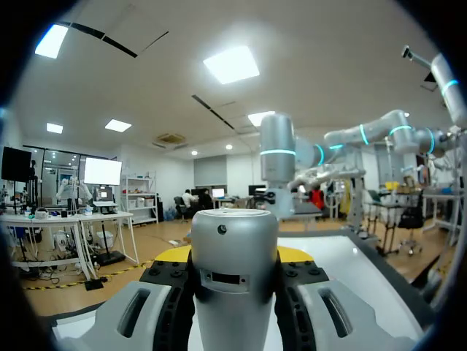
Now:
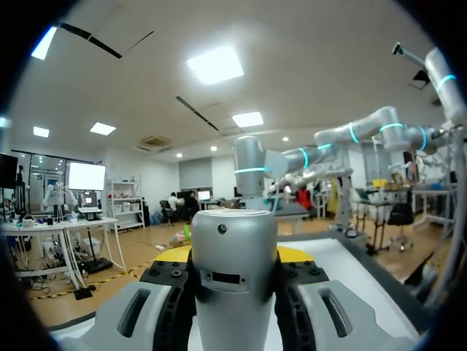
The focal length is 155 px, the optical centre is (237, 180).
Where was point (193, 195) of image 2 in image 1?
[207, 192]
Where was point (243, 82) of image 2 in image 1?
[258, 82]
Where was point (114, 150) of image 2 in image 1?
[129, 146]
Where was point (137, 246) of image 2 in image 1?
[150, 241]
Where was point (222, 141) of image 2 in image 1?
[238, 139]
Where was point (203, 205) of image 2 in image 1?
[217, 203]
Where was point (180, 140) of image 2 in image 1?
[196, 137]
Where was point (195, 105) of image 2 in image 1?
[211, 104]
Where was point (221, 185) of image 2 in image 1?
[235, 183]
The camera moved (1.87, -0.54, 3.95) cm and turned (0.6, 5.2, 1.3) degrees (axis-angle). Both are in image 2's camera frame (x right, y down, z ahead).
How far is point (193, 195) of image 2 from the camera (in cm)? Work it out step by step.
In image 1: (207, 192)
Lens distortion: small
Corrected for the turn = (207, 192) rotated by (-0.6, -5.2, -1.3) degrees = (192, 195)
Disparity in x = 192 − 193 = -1 px, too small to triangulate
Depth ≈ 531.9 cm
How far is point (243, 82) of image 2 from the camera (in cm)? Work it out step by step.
In image 1: (258, 82)
Lens distortion: too large to triangulate
Depth ≈ 207.5 cm
